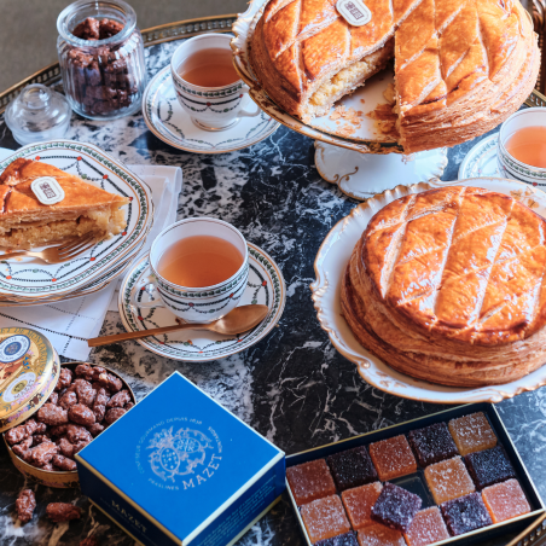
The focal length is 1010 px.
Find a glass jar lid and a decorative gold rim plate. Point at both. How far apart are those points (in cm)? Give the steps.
Glass jar lid: at (38, 115), depth ≈ 98.9 cm
Decorative gold rim plate: at (190, 133), depth ≈ 101.0 cm
Difference in the image plane ≈ 14.8 cm
Depth difference = 101.0 - 98.9 = 2.1 cm
Distance = √(difference in the image plane² + depth difference²) = √(14.8² + 2.1²) = 14.9 cm
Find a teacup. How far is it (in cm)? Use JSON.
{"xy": [195, 296], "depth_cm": 81.2}
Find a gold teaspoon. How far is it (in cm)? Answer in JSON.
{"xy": [220, 325], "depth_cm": 85.2}
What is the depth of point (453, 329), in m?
0.75
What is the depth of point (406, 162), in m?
0.98
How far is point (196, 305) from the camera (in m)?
0.82
